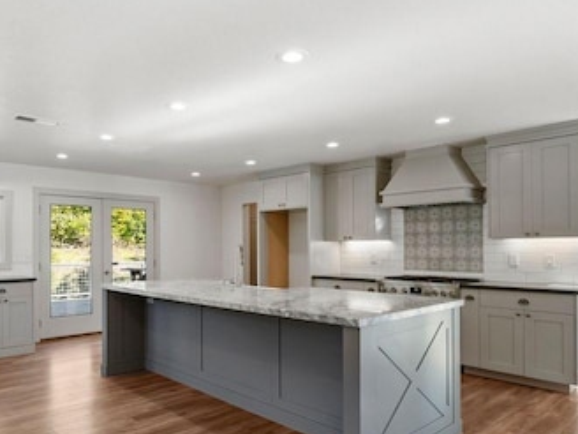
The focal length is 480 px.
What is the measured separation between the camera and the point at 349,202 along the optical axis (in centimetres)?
644

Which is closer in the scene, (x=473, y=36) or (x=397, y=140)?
(x=473, y=36)

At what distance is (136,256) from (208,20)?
554 cm

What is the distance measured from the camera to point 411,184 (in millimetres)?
5621

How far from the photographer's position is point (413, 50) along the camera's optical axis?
286cm

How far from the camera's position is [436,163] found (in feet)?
18.1

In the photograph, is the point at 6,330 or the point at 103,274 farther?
the point at 103,274

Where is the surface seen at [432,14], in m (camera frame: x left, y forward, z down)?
(-0.65, 2.44, -0.94)

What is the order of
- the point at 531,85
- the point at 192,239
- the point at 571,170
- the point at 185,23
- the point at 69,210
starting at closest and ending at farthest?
the point at 185,23 < the point at 531,85 < the point at 571,170 < the point at 69,210 < the point at 192,239

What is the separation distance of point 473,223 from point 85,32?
182 inches

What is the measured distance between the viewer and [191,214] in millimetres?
8143

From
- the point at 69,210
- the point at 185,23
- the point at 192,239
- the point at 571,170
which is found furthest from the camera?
the point at 192,239

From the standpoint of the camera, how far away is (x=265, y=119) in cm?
423

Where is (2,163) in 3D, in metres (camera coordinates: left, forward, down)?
(3.71, 5.83, -0.70)

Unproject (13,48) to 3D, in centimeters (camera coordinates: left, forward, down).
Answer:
(155, 257, -94)

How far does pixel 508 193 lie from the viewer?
504cm

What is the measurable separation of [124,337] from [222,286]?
1.29 metres

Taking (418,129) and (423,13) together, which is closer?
(423,13)

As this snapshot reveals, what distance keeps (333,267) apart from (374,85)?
376cm

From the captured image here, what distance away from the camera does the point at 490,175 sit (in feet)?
16.9

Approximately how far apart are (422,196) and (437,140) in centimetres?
62

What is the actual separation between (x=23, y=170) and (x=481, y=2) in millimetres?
5740

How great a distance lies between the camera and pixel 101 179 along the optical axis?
688cm
